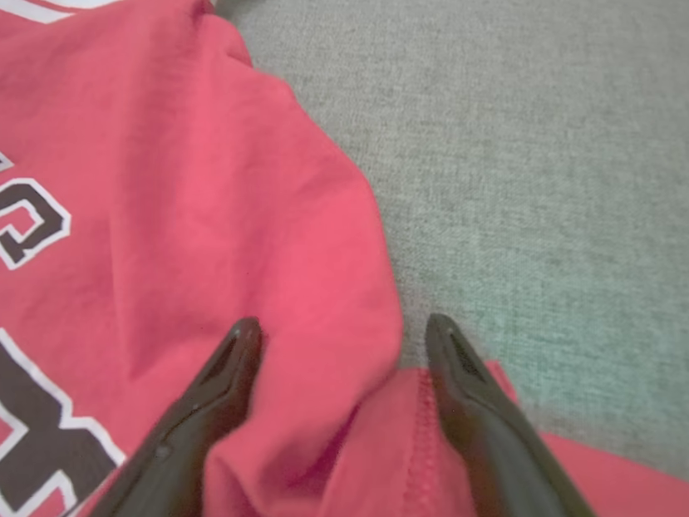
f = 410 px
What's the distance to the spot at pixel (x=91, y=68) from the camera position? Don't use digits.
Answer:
Fifteen centimetres
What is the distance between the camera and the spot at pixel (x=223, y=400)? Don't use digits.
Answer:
Eight centimetres
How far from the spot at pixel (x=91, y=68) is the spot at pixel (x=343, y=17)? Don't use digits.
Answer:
Ten centimetres
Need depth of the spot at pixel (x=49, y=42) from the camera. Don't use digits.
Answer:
Fifteen centimetres
